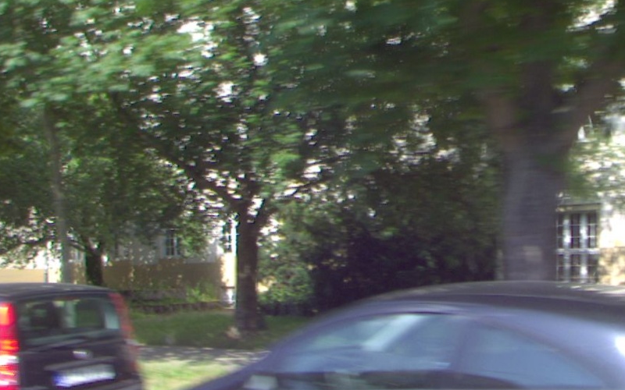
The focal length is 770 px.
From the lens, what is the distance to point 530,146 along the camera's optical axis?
7.80 m

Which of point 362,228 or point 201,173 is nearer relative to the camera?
point 201,173

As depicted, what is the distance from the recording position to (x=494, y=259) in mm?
21372

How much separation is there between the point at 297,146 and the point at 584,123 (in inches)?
229

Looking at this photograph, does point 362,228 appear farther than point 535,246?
Yes

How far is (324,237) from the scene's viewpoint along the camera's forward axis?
23.0m

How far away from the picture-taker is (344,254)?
2292 centimetres

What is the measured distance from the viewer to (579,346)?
10.3 ft

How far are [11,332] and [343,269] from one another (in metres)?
17.2

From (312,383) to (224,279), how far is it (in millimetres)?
32496

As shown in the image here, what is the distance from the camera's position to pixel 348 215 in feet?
73.5

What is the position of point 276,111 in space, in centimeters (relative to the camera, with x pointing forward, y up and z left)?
(744, 74, 31)

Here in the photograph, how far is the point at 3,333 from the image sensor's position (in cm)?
641

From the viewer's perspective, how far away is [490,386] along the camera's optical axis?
3627mm

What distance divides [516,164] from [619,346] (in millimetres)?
4919

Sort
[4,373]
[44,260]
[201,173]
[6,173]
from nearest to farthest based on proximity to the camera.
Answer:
[4,373] → [201,173] → [6,173] → [44,260]

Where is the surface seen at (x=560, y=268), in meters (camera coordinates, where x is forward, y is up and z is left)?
(7.71, -0.72, -2.58)

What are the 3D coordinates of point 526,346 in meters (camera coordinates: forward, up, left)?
(3.43, -0.67, -1.00)

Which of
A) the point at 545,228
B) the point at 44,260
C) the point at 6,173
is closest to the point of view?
the point at 545,228

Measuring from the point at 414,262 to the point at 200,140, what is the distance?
9285mm

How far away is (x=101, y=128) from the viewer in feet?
58.8

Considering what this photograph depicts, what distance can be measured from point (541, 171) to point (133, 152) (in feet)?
42.5

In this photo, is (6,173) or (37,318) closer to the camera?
(37,318)
